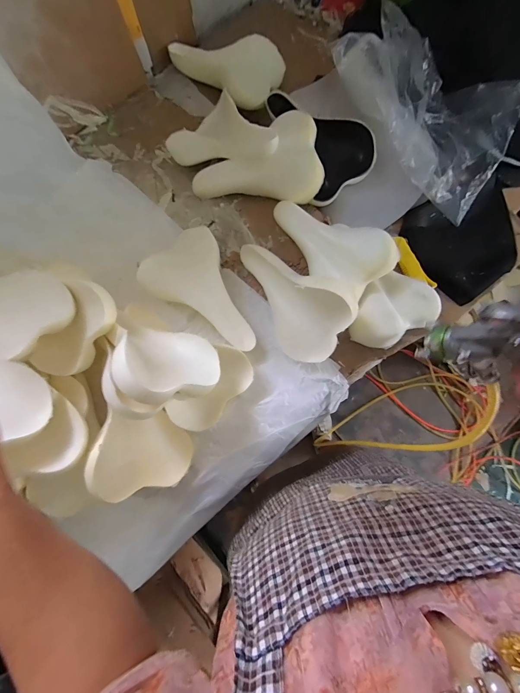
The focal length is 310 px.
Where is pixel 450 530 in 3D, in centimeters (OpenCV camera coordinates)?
(13.8, 13.3, 22.1)

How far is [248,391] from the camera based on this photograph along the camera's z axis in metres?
0.564

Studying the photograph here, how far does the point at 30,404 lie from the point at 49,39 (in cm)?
65.0

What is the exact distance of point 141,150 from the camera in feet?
2.195

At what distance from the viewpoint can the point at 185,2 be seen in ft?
2.075

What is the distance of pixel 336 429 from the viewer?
4.091 feet

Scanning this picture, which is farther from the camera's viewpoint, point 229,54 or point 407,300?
point 229,54

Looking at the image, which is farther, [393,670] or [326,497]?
[326,497]

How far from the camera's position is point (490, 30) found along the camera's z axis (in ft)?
2.211

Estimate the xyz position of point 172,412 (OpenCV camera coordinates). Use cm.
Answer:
(-14.7, 11.1, 51.3)

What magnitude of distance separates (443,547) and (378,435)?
3.727ft

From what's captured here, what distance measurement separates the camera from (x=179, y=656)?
0.231 metres

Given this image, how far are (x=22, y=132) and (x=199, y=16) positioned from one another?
513 mm

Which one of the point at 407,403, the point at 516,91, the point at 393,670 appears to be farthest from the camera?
the point at 407,403

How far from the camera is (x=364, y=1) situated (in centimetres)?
75.1

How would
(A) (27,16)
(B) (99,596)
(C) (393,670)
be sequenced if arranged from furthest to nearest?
(A) (27,16)
(B) (99,596)
(C) (393,670)

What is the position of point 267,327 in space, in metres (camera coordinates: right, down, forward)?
(0.015, -0.037, 0.590)

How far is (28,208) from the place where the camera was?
648mm

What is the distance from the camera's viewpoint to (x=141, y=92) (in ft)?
2.261

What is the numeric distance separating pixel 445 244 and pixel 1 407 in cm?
76.9

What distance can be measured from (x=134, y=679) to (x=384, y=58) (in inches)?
36.65

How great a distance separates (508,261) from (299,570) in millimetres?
672
